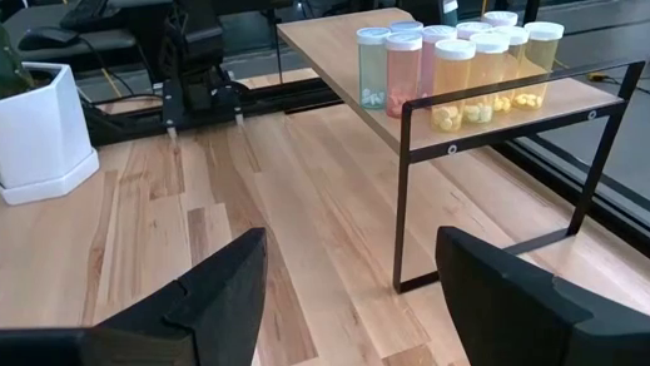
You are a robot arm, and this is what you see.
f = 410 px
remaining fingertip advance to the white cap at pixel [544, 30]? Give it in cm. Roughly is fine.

approximately 21 centimeters

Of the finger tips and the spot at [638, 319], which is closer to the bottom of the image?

the spot at [638, 319]

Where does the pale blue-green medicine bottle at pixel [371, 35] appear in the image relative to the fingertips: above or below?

above

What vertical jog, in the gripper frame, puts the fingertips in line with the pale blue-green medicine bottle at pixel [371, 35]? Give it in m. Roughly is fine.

up 0.04 meters

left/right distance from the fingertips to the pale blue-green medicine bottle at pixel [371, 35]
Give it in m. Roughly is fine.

right 0.03 meters

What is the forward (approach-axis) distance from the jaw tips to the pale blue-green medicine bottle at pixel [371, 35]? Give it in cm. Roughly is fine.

approximately 23 centimeters

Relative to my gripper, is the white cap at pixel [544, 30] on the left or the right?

right

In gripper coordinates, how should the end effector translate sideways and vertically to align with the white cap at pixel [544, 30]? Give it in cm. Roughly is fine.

right 15 centimeters / up 5 centimeters

